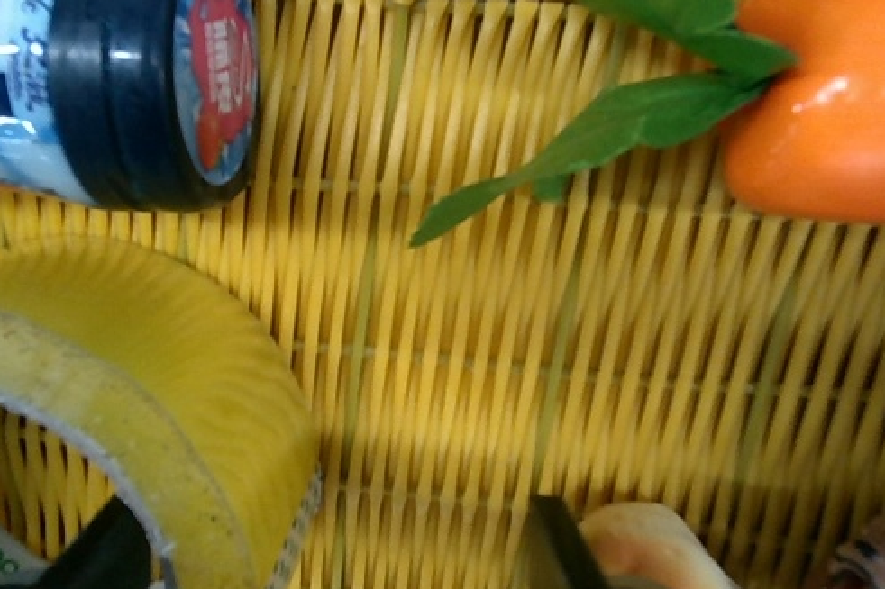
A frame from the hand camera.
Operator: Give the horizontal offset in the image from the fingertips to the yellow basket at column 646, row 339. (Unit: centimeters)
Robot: 6.5 to the right
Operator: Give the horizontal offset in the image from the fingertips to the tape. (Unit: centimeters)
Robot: 3.9 to the left
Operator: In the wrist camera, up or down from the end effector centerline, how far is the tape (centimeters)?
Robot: 5.1 up
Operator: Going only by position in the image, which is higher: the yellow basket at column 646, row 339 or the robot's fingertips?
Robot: the yellow basket at column 646, row 339
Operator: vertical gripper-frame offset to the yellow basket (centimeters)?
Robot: 4.5 up
